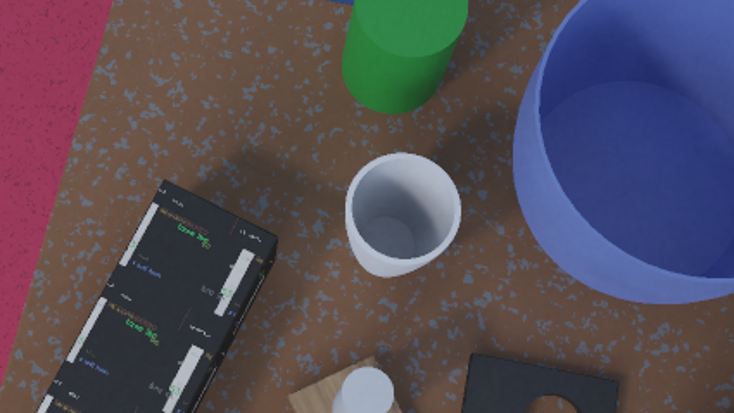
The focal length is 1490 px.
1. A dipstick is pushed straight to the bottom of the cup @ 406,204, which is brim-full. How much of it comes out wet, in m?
0.077
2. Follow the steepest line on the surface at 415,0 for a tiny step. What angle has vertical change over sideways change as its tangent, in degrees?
0
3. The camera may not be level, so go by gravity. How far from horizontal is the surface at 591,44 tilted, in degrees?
81
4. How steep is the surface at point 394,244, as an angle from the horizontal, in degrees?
0
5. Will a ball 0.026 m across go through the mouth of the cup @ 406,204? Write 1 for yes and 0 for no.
1
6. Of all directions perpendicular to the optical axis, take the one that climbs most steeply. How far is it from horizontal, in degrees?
15
